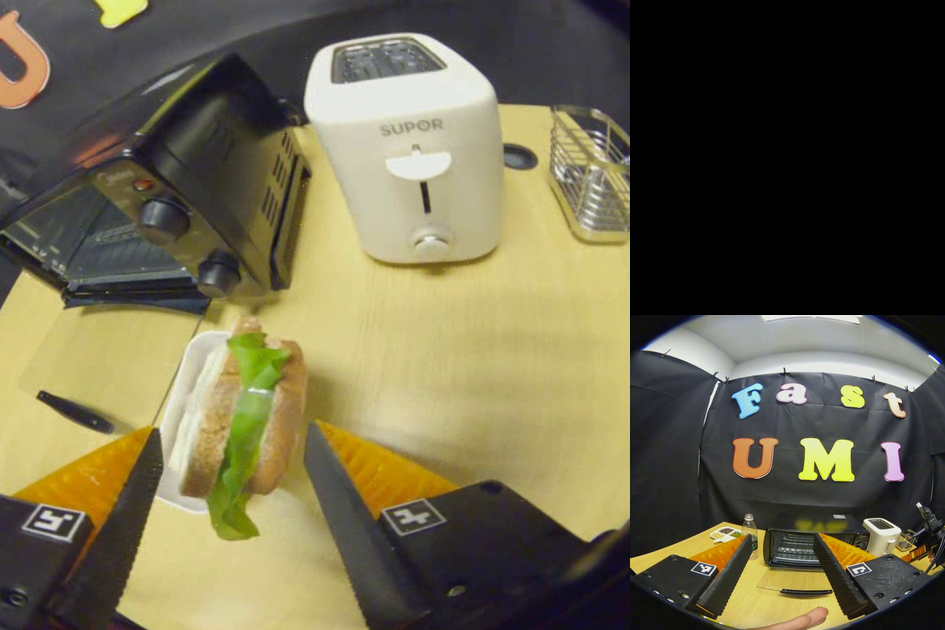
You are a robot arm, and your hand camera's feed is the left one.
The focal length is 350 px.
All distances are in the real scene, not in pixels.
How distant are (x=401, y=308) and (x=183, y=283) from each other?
196 millimetres

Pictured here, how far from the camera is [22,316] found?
19.34 inches

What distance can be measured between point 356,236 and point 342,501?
0.265 metres

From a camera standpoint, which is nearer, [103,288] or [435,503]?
[435,503]

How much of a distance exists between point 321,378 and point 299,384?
10.9 centimetres

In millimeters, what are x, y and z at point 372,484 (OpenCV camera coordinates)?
(23, 62, 97)

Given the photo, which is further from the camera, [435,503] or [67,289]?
[67,289]

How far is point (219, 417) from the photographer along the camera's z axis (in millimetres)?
129

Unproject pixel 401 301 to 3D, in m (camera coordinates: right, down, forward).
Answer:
(0.070, -0.011, 0.265)

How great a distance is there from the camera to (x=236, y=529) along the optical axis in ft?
0.406

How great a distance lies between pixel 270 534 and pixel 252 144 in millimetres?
345

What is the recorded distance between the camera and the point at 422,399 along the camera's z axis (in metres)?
0.220

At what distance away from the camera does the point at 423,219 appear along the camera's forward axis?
21.6 centimetres

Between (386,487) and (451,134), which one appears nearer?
(386,487)

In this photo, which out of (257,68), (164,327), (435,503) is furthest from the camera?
(257,68)

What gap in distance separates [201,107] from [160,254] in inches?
7.76

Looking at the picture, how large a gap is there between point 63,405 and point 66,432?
0.246 ft

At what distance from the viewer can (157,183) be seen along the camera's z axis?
0.551 feet

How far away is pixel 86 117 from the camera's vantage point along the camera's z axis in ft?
1.641

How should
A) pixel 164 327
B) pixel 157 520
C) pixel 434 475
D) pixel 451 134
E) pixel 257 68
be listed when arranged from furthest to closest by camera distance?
pixel 257 68, pixel 164 327, pixel 157 520, pixel 451 134, pixel 434 475

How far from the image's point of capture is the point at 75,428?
0.951ft

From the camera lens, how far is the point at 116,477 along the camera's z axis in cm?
8.5

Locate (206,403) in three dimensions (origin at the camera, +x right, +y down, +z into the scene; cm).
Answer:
(-4.3, 4.2, 13.2)
